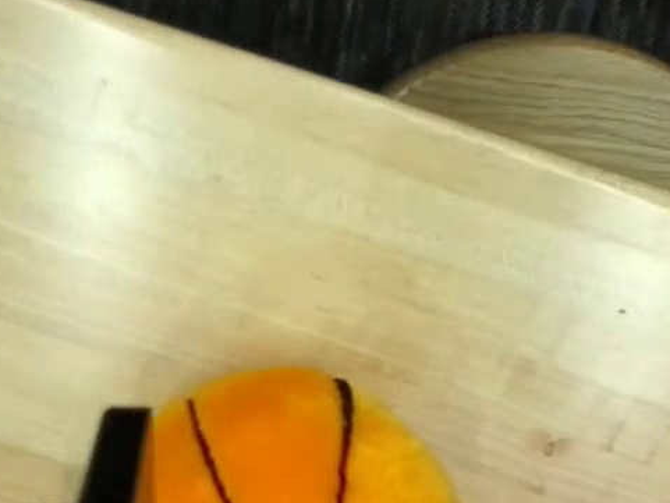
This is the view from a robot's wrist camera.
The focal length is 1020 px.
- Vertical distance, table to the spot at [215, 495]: 9.2 centimetres.
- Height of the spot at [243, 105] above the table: 0.0 centimetres.
